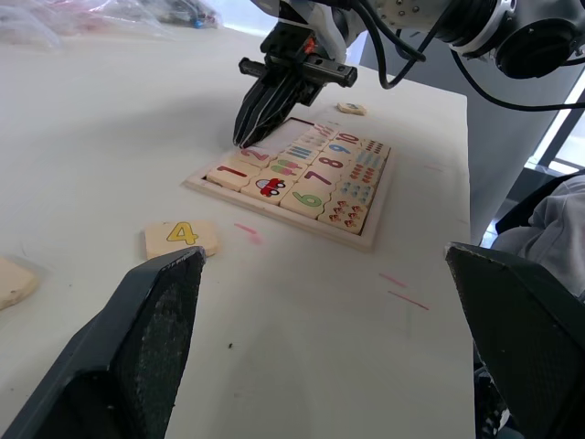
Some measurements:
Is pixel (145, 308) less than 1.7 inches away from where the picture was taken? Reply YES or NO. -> NO
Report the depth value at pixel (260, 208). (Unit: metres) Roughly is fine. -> Pixel (260, 208) sits about 0.23 metres away.
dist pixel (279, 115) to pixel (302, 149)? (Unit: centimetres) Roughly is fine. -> Around 4 centimetres.
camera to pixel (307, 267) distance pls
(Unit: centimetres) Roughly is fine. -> Roughly 19 centimetres from the viewpoint.
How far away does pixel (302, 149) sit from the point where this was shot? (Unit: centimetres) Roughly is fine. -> That's 31 centimetres.
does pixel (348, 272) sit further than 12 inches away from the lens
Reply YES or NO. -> NO
